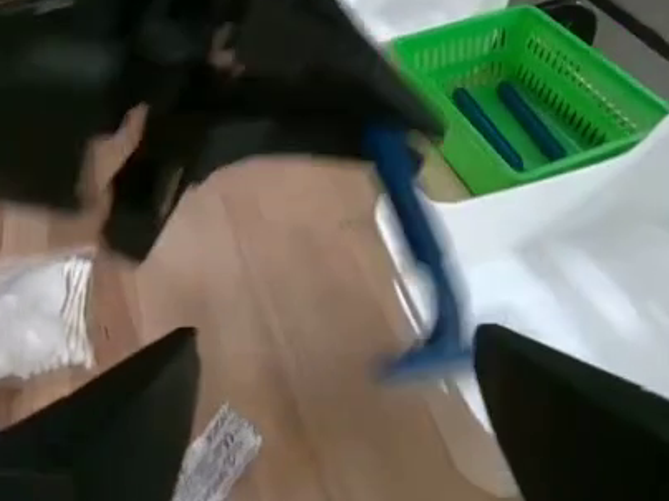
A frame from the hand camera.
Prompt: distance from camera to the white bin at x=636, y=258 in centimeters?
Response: 30.5

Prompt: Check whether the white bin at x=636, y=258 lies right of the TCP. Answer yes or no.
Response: Yes

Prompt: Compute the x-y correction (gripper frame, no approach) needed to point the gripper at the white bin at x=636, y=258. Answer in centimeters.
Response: right 18.4, down 5.5

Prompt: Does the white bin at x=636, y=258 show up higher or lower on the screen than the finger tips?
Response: Higher

